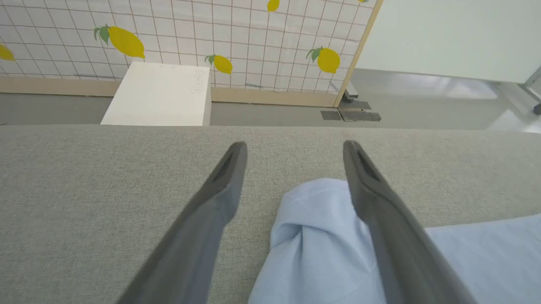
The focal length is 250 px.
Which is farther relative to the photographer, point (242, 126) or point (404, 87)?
point (404, 87)

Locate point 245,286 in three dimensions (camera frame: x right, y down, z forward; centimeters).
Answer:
(-1.9, 10.3, 19.3)

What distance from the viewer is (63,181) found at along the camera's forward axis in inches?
9.21

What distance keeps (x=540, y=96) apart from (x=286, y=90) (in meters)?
1.478

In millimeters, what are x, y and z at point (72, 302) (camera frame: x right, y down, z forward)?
(-137, 104, 175)

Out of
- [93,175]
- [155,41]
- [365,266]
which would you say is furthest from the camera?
[155,41]

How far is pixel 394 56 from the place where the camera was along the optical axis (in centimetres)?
98.8

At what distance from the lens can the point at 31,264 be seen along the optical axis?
0.611 feet

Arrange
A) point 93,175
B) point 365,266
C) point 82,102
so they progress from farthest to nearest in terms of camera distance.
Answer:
point 82,102
point 93,175
point 365,266

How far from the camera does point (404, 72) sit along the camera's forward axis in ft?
3.482

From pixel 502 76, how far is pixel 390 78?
2.056 ft

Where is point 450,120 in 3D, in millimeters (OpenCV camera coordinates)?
(786, -137, 996)

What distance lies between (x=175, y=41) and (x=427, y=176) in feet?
2.288

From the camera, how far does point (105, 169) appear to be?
0.811 ft

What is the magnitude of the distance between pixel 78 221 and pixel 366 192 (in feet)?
0.778

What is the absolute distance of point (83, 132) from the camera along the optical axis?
283 millimetres

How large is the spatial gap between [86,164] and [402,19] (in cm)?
105.9

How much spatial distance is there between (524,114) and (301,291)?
5.362 feet

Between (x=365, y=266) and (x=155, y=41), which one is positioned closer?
(x=365, y=266)

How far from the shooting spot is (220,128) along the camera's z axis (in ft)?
1.032

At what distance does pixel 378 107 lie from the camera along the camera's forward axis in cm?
97.9

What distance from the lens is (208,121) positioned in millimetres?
741

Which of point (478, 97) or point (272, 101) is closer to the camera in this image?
point (272, 101)
